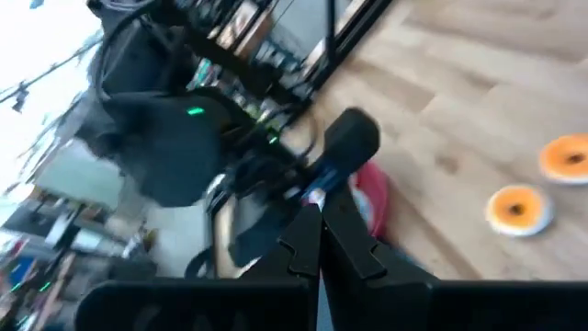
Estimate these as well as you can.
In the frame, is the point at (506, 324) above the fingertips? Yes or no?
no
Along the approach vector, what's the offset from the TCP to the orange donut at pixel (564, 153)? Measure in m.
0.16
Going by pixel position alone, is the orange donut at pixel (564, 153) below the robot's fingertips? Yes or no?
no
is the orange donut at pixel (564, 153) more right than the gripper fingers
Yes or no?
yes
